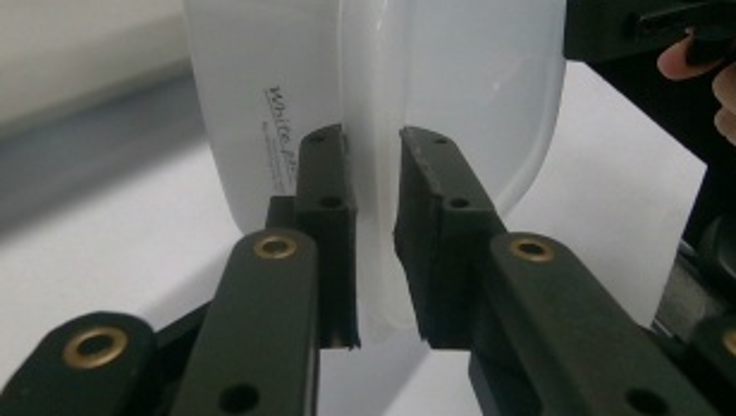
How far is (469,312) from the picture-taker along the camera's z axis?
88 millimetres

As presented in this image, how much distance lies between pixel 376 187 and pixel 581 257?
0.273 meters

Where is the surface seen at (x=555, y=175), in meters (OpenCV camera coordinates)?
(0.139, -0.025, 0.394)

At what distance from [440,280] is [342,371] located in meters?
0.160

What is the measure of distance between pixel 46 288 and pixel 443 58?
0.556ft

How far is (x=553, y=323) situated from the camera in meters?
0.063

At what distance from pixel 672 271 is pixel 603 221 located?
66mm

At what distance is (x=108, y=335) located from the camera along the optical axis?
0.059m

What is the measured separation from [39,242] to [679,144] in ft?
1.818

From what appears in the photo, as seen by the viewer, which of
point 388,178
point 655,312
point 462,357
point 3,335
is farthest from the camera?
point 655,312

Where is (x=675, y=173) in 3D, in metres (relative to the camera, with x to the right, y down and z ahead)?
(0.278, -0.032, 0.484)

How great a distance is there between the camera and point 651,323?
0.348 m

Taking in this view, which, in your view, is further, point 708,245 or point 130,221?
point 708,245

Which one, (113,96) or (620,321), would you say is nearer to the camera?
(620,321)

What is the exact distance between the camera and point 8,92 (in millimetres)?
218

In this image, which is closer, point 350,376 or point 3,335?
point 3,335

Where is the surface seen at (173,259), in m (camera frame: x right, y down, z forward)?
(-0.085, 0.022, 0.223)

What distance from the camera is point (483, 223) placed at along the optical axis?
8.4cm

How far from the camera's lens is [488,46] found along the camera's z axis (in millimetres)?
167

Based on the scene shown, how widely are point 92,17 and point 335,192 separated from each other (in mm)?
244

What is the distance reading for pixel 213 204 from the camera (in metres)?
0.246

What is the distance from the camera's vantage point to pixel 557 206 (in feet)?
1.226

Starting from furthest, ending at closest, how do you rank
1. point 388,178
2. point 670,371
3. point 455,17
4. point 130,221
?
point 130,221 > point 455,17 > point 388,178 > point 670,371
